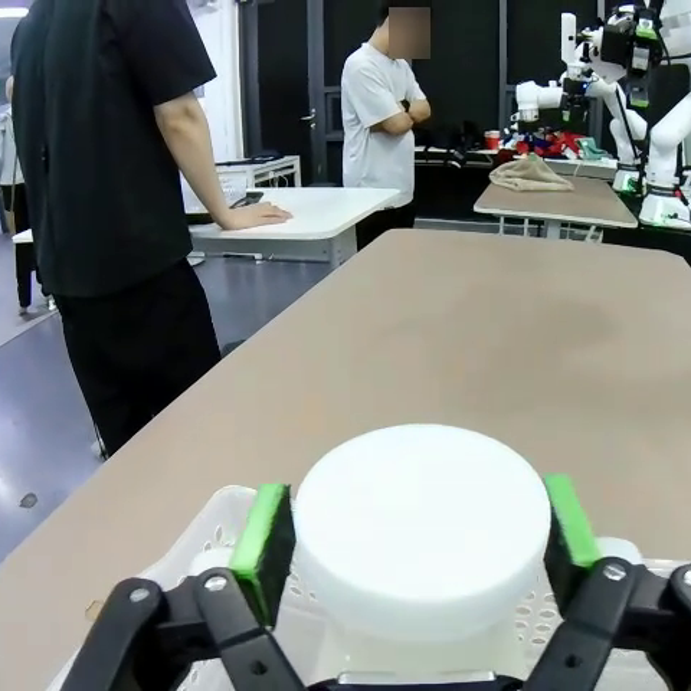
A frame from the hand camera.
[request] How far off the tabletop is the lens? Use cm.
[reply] 24.5 cm.
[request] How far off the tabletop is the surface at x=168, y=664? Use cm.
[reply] 14.8 cm.
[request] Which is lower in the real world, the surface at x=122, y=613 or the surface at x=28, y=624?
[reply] The surface at x=28, y=624.
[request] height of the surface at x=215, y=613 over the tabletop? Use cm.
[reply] 16.3 cm.
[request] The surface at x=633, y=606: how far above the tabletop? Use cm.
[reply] 16.1 cm.
